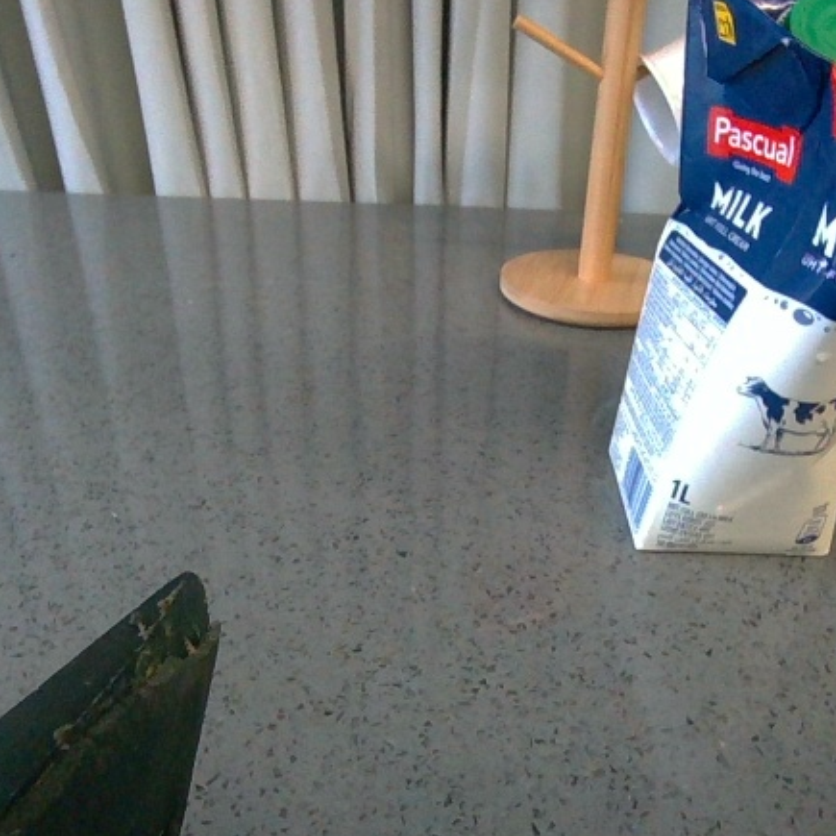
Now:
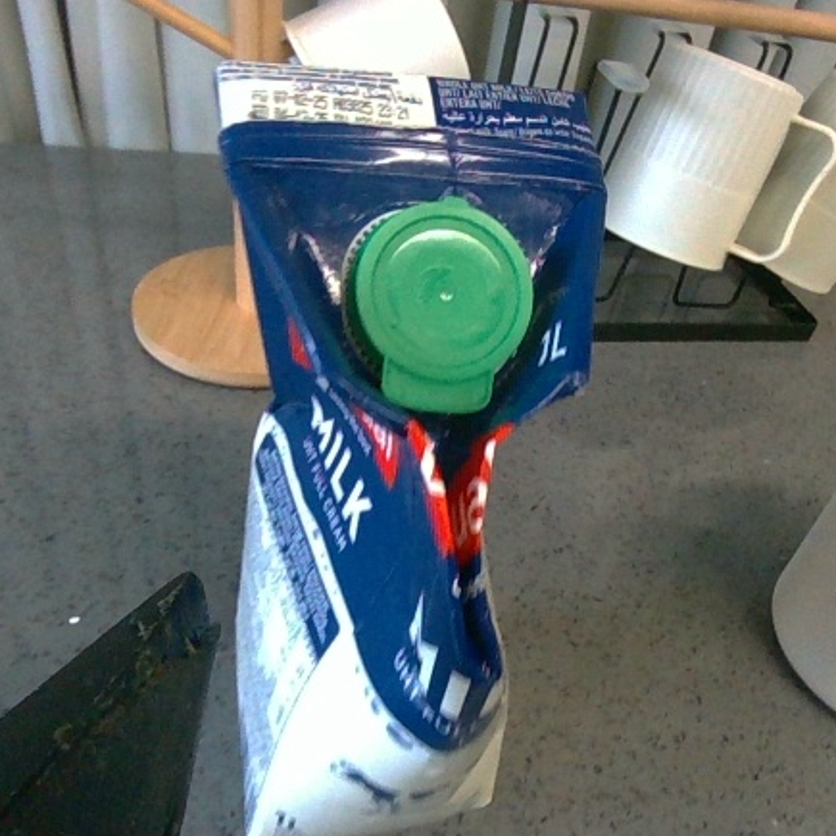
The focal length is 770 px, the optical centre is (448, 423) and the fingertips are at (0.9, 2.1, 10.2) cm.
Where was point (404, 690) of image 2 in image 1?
[811, 273]
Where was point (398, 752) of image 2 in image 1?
[801, 333]
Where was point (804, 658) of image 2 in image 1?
out of view
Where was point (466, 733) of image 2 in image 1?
out of view
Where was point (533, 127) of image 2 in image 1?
out of view
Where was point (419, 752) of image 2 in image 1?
[818, 325]
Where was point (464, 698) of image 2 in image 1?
out of view
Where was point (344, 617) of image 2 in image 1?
[751, 283]
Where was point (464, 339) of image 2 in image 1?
out of view
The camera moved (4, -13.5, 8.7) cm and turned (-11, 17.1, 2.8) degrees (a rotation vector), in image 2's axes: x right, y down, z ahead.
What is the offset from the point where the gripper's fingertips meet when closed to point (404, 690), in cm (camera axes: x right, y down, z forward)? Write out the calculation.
In image 1: (811, 273)
Lens distortion: small
Corrected for the turn = (811, 273) rotated by (11, -17.1, -2.8) degrees = (559, 120)
Shift in y = 120 − 690 = -570 px
Pixels from centre = 120 − 423 = -303 px
Depth = (focal length × move down − pixels from centre × move ahead) / shift = (770 × (-13.5) − (-303) × 8.7) / (-570) = (-10395 − (-2636.1)) / (-570) = -7758.9 / (-570) = 13.6 cm
Right of the camera = (x − centre x) × depth / focal length = (404 − 448) × 13.6 / 770 = -0.8 cm
Down from the camera = (y − centre y) × depth / focal length = (690 − 423) × 13.6 / 770 = 4.7 cm
From the fingertips = (right, down, depth) − fingertips = (-0.8, 4.7, 13.6) − (0.9, 2.1, 10.2) = (-1.7, 2.6, 3.4) cm
Between the fingers? no
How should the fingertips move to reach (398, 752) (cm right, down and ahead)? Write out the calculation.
In image 1: (801, 333)
Lens distortion: small
Corrected for the turn = (801, 333) rotated by (11, -17.1, -2.8) degrees = (550, 180)
Shift in y = 180 − 752 = -572 px
Pixels from centre = 180 − 423 = -243 px
Depth = (focal length × move down − pixels from centre × move ahead) / shift = (770 × (-13.5) − (-243) × 8.7) / (-572) = (-10395 − (-2114.1)) / (-572) = -8280.9 / (-572) = 14.5 cm
Right of the camera = (x − centre x) × depth / focal length = (398 − 448) × 14.5 / 770 = -0.9 cm
Down from the camera = (y − centre y) × depth / focal length = (752 − 423) × 14.5 / 770 = 6.2 cm
From the fingertips = (right, down, depth) − fingertips = (-0.9, 6.2, 14.5) − (0.9, 2.1, 10.2) = (-1.8, 4.1, 4.3) cm
Between the fingers? no
